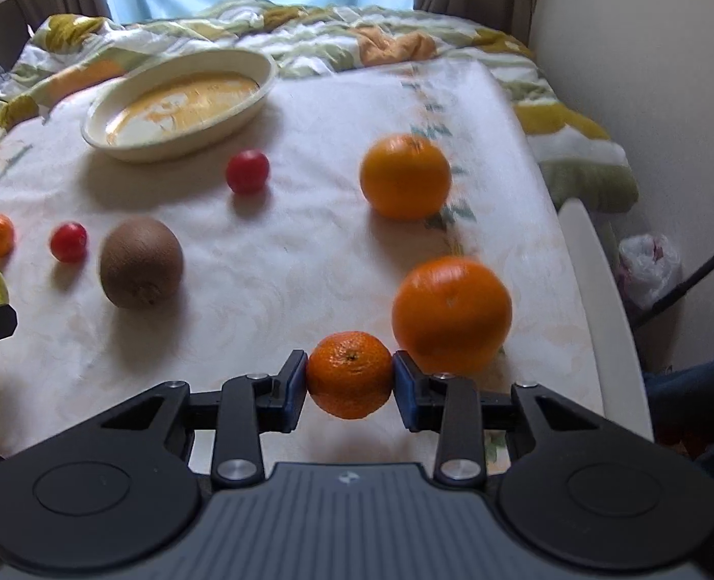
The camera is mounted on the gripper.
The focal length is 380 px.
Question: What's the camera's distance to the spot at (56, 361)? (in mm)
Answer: about 175 millimetres

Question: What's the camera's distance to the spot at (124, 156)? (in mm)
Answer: about 253 millimetres

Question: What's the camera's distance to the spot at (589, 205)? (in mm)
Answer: about 459 millimetres

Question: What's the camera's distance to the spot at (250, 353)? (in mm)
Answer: about 189 millimetres

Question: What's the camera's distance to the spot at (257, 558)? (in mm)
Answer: about 39 millimetres

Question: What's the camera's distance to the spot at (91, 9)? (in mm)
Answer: about 924 millimetres

